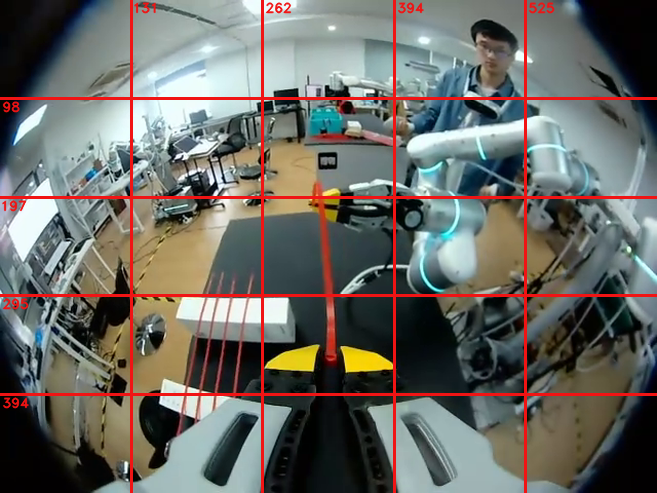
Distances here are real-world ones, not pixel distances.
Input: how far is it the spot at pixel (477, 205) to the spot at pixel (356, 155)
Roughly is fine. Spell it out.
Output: One hundred forty-three centimetres.
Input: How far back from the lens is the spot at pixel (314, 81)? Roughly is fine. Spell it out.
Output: Three hundred seventy-five centimetres.
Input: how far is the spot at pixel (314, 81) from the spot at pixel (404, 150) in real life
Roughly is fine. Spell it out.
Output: Three hundred eighty-two centimetres.
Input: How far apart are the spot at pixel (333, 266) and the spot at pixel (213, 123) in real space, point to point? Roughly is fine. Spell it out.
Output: Four hundred ninety-three centimetres.
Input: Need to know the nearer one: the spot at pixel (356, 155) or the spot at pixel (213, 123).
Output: The spot at pixel (356, 155).
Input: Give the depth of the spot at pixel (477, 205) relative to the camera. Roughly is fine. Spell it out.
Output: Forty-one centimetres.
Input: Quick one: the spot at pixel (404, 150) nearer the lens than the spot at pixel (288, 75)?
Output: Yes.
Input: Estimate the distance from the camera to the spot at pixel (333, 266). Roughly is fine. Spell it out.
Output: Sixty-six centimetres.
